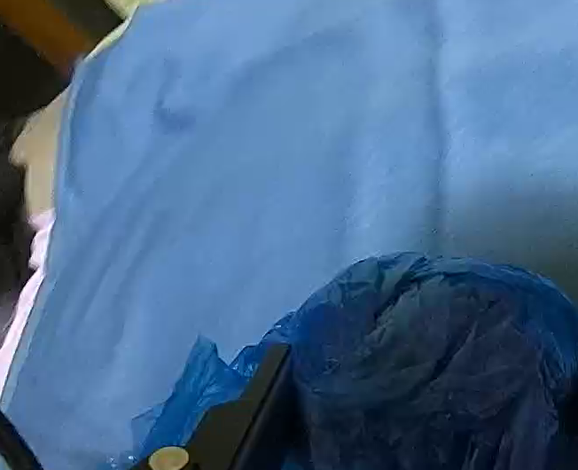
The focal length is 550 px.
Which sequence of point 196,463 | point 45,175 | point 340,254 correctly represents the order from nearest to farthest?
point 196,463
point 340,254
point 45,175

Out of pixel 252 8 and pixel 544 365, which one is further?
pixel 252 8

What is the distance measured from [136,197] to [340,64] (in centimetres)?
24.1

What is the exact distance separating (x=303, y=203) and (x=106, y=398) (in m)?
0.192

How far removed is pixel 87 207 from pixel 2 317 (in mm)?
260

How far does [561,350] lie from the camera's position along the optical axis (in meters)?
0.096

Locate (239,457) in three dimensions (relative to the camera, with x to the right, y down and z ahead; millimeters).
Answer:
(-9, 35, 83)

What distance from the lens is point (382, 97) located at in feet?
0.919

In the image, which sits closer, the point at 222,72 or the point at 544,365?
the point at 544,365

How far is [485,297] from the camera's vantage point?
0.104 metres

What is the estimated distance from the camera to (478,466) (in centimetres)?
9.0

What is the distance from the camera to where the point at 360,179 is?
25.5cm

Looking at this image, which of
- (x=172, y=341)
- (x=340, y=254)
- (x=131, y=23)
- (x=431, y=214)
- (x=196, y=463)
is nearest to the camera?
(x=196, y=463)

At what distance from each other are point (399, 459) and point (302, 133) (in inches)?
9.83

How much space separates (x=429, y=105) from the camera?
0.246m

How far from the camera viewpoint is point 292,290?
0.826 feet

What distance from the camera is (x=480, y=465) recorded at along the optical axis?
90mm

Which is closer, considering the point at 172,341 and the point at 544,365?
the point at 544,365

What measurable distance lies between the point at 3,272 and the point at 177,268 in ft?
1.551

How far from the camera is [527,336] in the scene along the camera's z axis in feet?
0.317

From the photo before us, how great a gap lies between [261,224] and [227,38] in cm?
27.6

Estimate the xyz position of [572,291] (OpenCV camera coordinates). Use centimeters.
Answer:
(8.5, 1.8, 14.8)

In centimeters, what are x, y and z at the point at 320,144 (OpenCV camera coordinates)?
(1.7, -5.0, 30.0)
